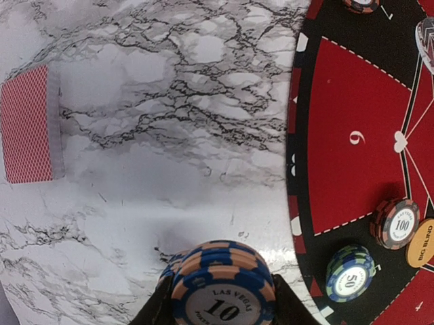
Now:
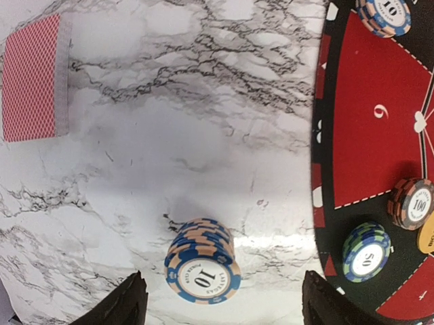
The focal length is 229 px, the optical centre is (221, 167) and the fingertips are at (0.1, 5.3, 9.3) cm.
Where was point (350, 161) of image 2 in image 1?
[326, 190]
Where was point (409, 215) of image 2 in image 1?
[391, 236]
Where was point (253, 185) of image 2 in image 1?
[233, 219]
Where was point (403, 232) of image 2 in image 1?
[389, 251]
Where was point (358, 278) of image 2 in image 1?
[342, 298]
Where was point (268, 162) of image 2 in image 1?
[246, 197]
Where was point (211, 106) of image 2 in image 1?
[189, 149]
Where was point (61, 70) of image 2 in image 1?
[53, 118]
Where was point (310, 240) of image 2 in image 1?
[294, 265]
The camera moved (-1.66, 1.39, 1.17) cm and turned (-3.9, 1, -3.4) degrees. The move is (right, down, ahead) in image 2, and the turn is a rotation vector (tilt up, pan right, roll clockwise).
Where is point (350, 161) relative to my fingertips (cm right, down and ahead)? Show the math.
Match in image 1: (326, 190)
Lens distortion: too large to triangulate
Depth by eye ≈ 13.7 cm
Right of the camera ≈ 8.6 cm
Down from the camera ≈ -0.4 cm
From the fingertips = (right, down, depth) - fingertips = (8.6, -0.4, 13.7) - (0.1, 5.3, 9.3) = (8.5, -5.7, 4.4) cm
Is that point where the fingertips would close? no
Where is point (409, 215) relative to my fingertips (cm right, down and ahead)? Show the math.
Match in image 1: (391, 236)
Lens distortion: too large to triangulate
Depth by eye ≈ 12.5 cm
Right of the camera ≈ 13.6 cm
Down from the camera ≈ 3.5 cm
From the fingertips = (right, down, depth) - fingertips = (13.6, 3.5, 12.5) - (0.1, 5.3, 9.3) = (13.5, -1.8, 3.2) cm
Is that point where the fingertips would close? no
